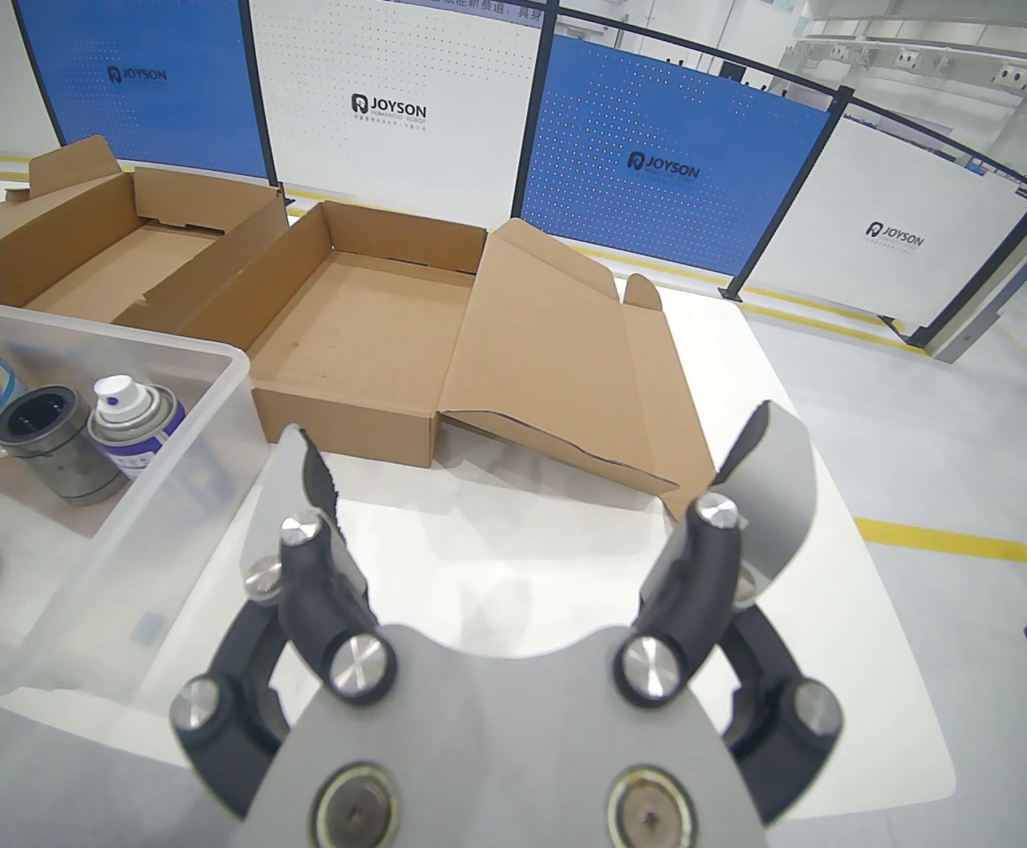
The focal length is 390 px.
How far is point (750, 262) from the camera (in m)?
2.263
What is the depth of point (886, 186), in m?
1.866
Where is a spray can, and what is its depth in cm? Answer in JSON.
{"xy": [133, 419], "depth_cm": 19.1}
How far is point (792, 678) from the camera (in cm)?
6.3
